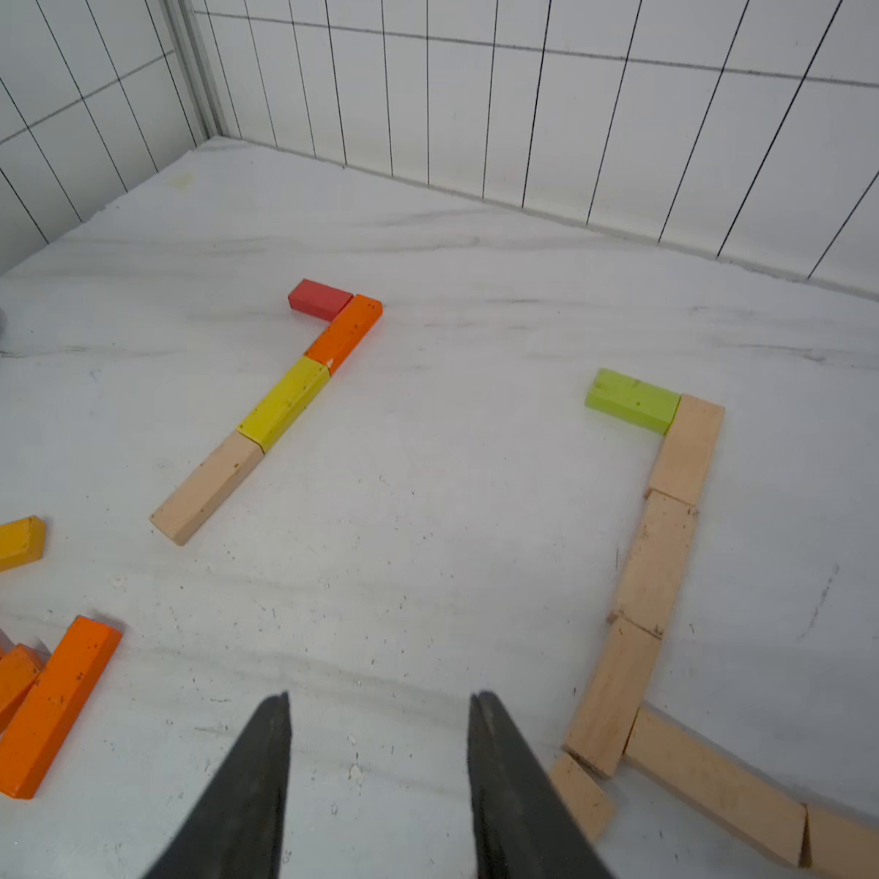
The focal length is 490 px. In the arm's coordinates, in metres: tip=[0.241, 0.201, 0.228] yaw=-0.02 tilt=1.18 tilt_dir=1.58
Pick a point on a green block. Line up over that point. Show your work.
Green block: at (634, 401)
Where the gripper would land: (412, 827)
Gap right in the image ~ 0.176 m
Gap up in the image ~ 0.240 m
Image right, in the arm's axes = (cos(yaw), sin(yaw)) = (cos(-0.02), sin(-0.02)) = (1.000, -0.020)
Image up, in the arm's axes = (-sin(yaw), cos(yaw)) = (0.020, 1.000)
Move = gap right * image right + gap up * image up = 0.176 * (1.000, -0.020) + 0.240 * (0.020, 1.000) = (0.181, 0.236) m
Target = tip + move = (0.241, 0.201) + (0.181, 0.236) = (0.422, 0.437) m
Distance to move = sqrt(0.181**2 + 0.236**2) = 0.297 m
Lined up before moving (within 0.02 m)? 0.297 >= 0.02, so no
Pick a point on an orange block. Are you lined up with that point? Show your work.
Orange block: at (14, 770)
Where the gripper would land: (412, 827)
Gap right in the image ~ -0.215 m
Gap up in the image ~ 0.023 m
Image right, in the arm's axes = (cos(yaw), sin(yaw)) = (cos(-0.02), sin(-0.02)) = (1.000, -0.020)
Image up, in the arm's axes = (-sin(yaw), cos(yaw)) = (0.020, 1.000)
Move = gap right * image right + gap up * image up = -0.215 * (1.000, -0.020) + 0.023 * (0.020, 1.000) = (-0.215, 0.027) m
Target = tip + move = (0.241, 0.201) + (-0.215, 0.027) = (0.026, 0.228) m
Distance to move = sqrt((-0.215)**2 + 0.027**2) = 0.217 m
Lined up (within 0.02 m)? 0.217 >= 0.02, so no
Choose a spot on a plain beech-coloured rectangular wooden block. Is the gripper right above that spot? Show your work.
Plain beech-coloured rectangular wooden block: at (688, 767)
Where the gripper would land: (412, 827)
Gap right in the image ~ 0.136 m
Gap up in the image ~ 0.022 m
Image right, in the arm's axes = (cos(yaw), sin(yaw)) = (cos(-0.02), sin(-0.02)) = (1.000, -0.020)
Image up, in the arm's axes = (-sin(yaw), cos(yaw)) = (0.020, 1.000)
Move = gap right * image right + gap up * image up = 0.136 * (1.000, -0.020) + 0.022 * (0.020, 1.000) = (0.136, 0.019) m
Target = tip + move = (0.241, 0.201) + (0.136, 0.019) = (0.377, 0.220) m
Distance to move = sqrt(0.136**2 + 0.019**2) = 0.137 m
Lined up (within 0.02 m)? 0.137 >= 0.02, so no
